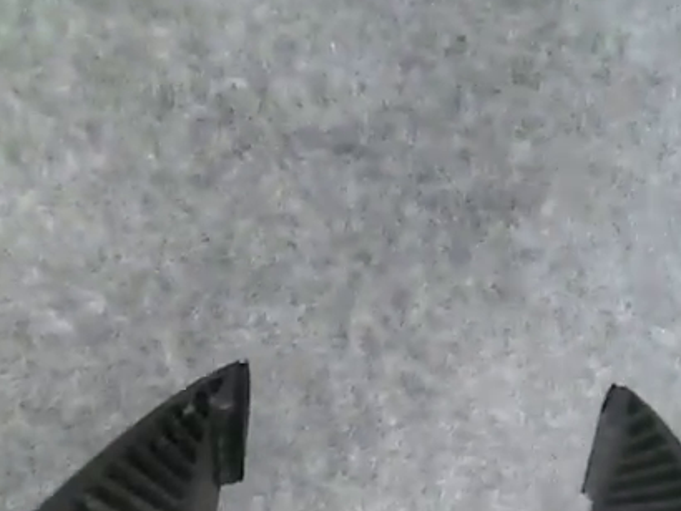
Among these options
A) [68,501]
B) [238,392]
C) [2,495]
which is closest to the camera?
[68,501]

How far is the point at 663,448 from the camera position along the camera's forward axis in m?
0.107

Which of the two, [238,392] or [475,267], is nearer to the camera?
[238,392]

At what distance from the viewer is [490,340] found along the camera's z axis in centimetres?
23.1

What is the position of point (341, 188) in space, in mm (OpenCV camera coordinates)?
(0, -19, 214)

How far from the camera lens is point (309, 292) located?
214mm

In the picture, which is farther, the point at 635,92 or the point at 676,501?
the point at 635,92

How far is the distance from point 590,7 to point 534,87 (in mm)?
30

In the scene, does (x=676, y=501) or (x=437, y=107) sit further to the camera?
(x=437, y=107)

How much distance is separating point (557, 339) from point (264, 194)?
0.104 m

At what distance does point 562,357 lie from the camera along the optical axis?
23.9 centimetres

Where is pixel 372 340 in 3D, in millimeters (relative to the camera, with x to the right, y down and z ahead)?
(10, 25, 220)

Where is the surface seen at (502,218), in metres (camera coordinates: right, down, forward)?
(0.049, -0.011, 0.228)

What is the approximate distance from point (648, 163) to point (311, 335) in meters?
0.121

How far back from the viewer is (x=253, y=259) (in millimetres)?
209

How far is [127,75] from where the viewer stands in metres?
0.196

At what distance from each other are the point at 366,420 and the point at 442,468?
30 millimetres

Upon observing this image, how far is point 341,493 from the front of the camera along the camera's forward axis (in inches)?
8.74

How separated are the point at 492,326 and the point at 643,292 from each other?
5.4 centimetres

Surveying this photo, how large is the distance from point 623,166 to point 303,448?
0.435 feet

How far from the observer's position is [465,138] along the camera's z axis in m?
0.223

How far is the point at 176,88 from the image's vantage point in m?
0.199

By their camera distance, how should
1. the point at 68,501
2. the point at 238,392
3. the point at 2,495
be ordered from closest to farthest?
the point at 68,501
the point at 238,392
the point at 2,495
